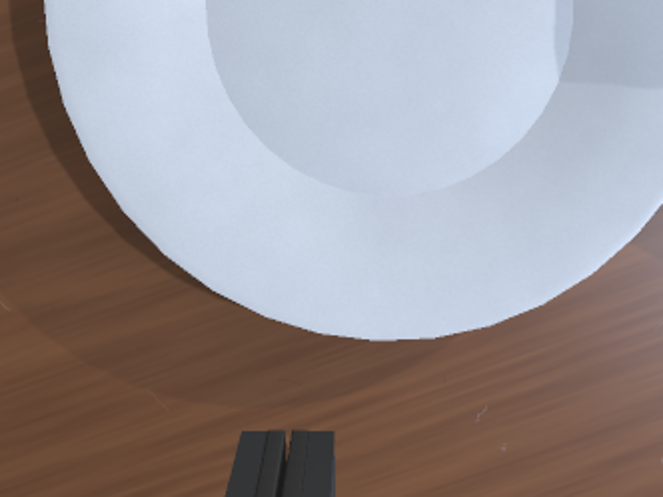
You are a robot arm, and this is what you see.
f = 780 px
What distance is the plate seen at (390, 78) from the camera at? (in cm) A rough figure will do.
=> approximately 23 centimeters
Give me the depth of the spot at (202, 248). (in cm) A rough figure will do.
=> approximately 22 centimeters
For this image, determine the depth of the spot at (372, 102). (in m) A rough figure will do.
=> approximately 0.23 meters
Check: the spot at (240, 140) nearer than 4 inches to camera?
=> no
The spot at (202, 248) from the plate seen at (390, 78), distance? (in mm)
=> approximately 73 millimeters
